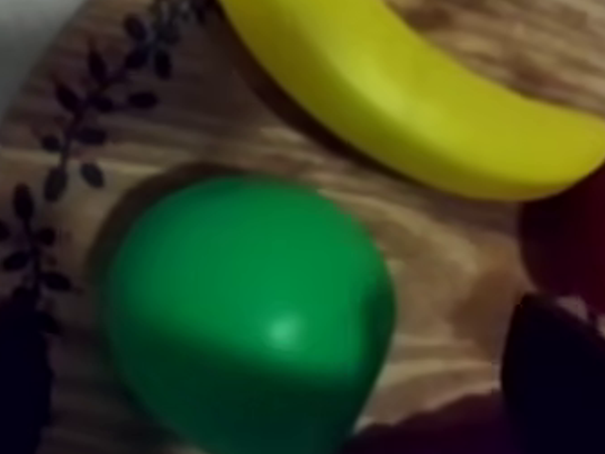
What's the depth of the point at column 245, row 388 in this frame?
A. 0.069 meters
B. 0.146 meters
B

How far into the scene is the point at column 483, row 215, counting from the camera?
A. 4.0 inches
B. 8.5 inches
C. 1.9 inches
B

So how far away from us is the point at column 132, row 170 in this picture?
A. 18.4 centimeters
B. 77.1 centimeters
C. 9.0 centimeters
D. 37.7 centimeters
A

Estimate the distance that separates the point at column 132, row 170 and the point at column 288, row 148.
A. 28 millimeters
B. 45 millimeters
B

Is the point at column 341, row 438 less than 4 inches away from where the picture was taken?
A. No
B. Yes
A

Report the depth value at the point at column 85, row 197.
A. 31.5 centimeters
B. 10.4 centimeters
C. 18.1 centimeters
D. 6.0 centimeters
C

